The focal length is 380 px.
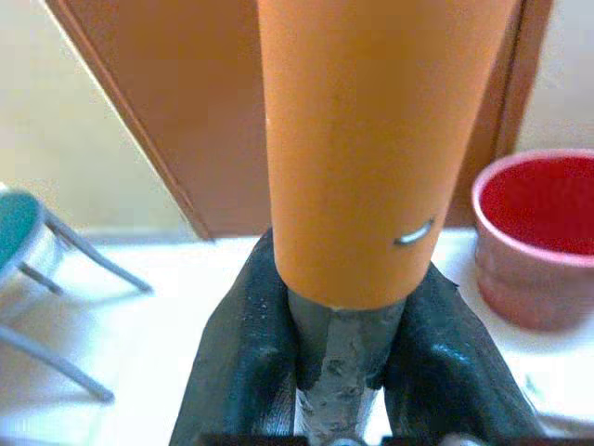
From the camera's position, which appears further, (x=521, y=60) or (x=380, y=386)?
(x=521, y=60)

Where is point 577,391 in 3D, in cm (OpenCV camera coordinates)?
(51.7, 31.4, 70.1)

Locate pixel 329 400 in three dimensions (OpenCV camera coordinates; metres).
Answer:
(0.006, 0.036, 0.075)

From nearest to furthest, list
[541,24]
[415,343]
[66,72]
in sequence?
[415,343], [541,24], [66,72]

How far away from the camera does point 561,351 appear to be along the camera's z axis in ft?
2.487

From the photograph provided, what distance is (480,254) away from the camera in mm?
764

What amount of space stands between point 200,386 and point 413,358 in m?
0.034

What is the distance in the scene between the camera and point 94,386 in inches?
33.50

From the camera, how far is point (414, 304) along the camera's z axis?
6.5 centimetres

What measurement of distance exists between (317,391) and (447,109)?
0.057 meters

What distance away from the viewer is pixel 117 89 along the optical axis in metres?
0.781

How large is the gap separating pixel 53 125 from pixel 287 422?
1.002 meters

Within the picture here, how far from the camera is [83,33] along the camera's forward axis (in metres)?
0.701

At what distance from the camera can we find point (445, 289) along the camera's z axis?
0.067m

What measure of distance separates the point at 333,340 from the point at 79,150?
101.0cm

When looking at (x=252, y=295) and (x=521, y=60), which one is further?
(x=521, y=60)

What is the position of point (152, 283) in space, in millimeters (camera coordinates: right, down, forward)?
(-426, 174, 1084)

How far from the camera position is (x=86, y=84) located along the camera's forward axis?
78.6cm

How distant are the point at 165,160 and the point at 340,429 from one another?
0.894 metres

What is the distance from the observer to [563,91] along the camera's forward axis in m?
0.672

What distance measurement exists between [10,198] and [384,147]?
1.052 meters

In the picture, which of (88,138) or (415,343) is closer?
(415,343)

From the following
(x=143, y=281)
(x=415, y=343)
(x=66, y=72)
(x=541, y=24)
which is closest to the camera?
(x=415, y=343)
